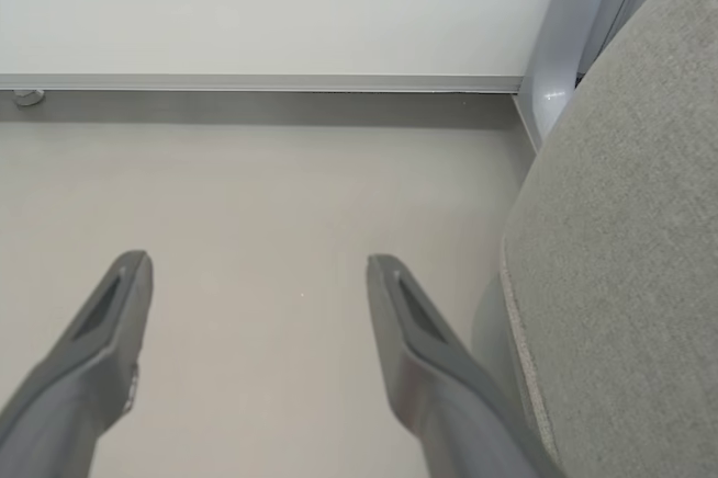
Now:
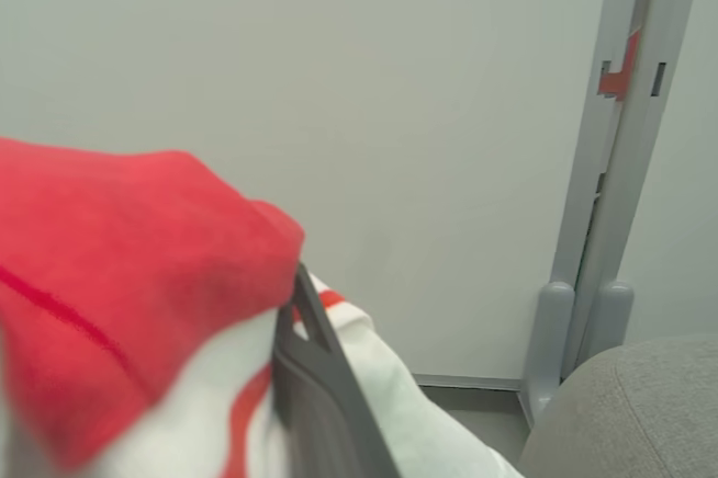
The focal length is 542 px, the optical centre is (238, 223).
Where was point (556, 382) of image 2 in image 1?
[573, 70]
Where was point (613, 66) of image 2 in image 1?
out of view
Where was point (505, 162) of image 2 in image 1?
out of view
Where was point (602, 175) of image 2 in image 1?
out of view
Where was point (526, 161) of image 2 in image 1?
out of view
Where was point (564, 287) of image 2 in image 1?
out of view
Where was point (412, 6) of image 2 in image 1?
out of view
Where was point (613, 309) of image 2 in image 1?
out of view
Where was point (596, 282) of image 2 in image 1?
out of view
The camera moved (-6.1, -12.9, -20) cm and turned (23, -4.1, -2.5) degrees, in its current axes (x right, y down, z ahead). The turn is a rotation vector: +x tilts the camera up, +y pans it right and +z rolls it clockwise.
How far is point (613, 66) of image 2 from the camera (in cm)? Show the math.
In image 1: out of view, so can't triangulate
Depth by eye ≈ 55.2 cm
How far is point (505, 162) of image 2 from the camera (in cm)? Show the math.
In image 1: out of view, so can't triangulate
Depth by eye ≈ 60.9 cm
